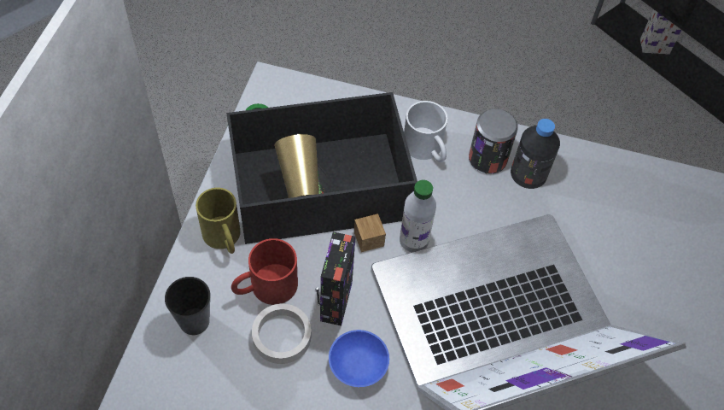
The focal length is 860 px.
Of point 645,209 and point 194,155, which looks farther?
point 194,155

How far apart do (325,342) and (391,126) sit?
1.386ft

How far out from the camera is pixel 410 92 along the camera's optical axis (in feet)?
9.51

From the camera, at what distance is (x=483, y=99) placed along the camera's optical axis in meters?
2.90

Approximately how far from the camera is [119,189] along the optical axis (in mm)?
1941

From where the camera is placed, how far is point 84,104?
166.6 cm

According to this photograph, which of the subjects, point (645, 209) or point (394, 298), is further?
point (645, 209)

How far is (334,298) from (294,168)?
0.24m

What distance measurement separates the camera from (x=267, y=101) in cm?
169.1

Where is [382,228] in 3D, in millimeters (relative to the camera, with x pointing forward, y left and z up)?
(1496, -36, -41)

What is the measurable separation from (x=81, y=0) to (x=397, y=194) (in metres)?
0.67

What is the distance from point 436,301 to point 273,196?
355mm

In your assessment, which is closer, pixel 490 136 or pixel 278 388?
pixel 278 388

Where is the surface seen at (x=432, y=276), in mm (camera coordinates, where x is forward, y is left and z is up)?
(1485, -121, -122)

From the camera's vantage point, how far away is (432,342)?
55.80 inches

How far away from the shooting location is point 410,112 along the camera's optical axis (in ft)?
5.26

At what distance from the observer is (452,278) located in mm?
1485
